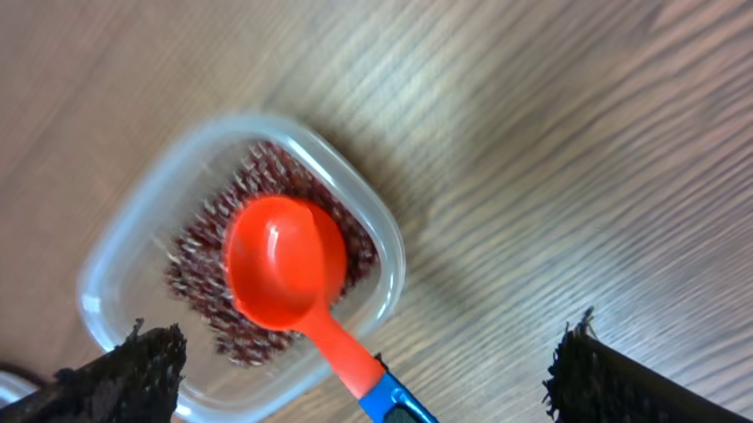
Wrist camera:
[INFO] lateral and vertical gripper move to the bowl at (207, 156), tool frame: left by 7 cm, up by 2 cm
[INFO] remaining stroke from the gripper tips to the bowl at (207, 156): 9 cm
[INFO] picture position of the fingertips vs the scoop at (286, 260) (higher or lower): lower
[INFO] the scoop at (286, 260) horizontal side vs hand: left
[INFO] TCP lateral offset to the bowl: left by 7 cm
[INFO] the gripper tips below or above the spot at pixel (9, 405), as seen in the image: above
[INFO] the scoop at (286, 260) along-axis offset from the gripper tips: 10 cm
